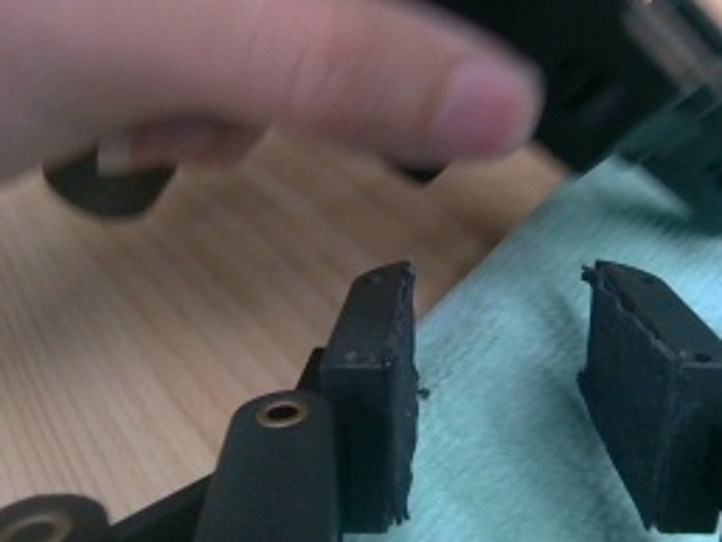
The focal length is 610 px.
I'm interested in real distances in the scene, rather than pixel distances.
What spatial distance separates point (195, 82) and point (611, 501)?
94mm

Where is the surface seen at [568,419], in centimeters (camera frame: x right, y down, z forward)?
(4.0, 2.9, 11.2)

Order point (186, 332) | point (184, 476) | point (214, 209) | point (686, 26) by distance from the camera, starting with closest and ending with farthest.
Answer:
point (686, 26)
point (184, 476)
point (186, 332)
point (214, 209)

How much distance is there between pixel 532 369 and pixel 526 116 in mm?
55

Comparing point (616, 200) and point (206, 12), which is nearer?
point (206, 12)

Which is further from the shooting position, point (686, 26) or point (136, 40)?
point (686, 26)

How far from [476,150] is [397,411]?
0.039 metres

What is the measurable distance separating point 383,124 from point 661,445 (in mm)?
55

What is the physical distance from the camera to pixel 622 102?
0.096 meters

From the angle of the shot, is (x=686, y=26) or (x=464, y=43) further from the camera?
(x=686, y=26)

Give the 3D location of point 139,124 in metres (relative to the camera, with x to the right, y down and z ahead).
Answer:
(-0.034, -0.023, 0.102)

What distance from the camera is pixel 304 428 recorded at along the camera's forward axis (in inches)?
2.69

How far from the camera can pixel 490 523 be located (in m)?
0.107

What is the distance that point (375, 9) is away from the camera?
0.262 ft

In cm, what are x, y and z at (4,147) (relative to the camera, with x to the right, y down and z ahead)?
(-5.1, -1.8, 9.7)

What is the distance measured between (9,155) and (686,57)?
0.109 m

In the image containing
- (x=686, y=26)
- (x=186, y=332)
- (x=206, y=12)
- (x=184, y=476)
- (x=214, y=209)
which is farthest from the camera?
(x=214, y=209)

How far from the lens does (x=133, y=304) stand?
15.5 cm

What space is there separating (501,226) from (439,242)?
0.015 meters

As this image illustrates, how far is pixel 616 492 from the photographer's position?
9.8 centimetres

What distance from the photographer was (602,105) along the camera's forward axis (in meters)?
0.097

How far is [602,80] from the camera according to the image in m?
0.094

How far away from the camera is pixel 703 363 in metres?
0.065
